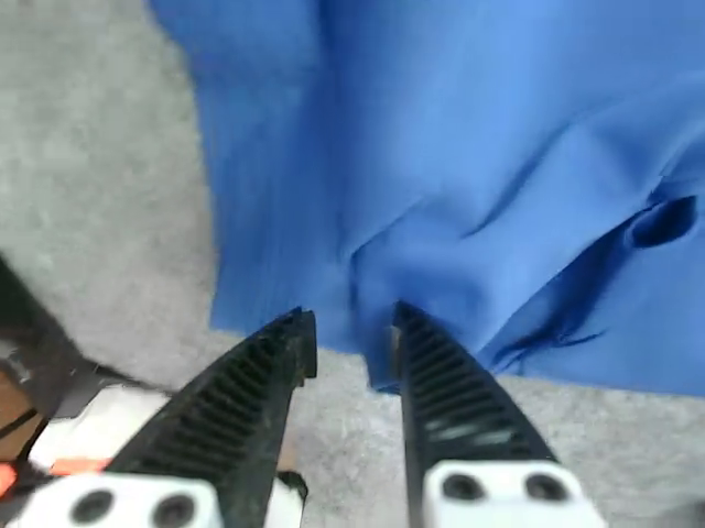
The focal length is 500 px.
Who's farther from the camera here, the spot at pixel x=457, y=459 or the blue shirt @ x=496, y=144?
The blue shirt @ x=496, y=144.
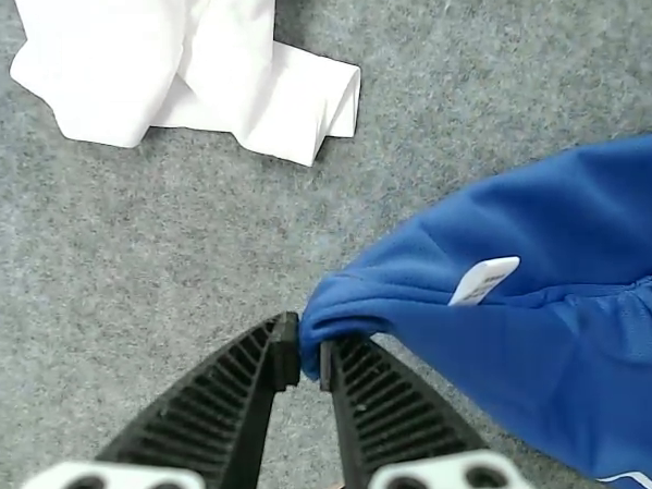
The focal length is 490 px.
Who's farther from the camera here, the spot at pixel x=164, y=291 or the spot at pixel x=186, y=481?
The spot at pixel x=164, y=291.
